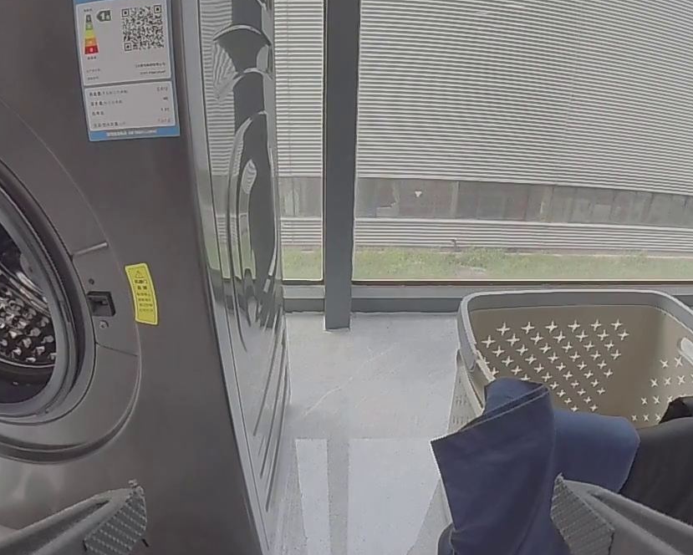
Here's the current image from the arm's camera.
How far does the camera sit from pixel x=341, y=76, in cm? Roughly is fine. 83 centimeters
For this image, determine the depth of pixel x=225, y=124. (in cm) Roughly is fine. 34 centimeters
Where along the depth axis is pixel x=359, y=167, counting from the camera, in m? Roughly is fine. 1.09 meters
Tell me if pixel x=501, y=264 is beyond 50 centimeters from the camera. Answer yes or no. Yes
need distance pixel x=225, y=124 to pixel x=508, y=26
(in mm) 911 millimeters
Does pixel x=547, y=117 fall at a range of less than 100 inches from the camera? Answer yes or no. Yes
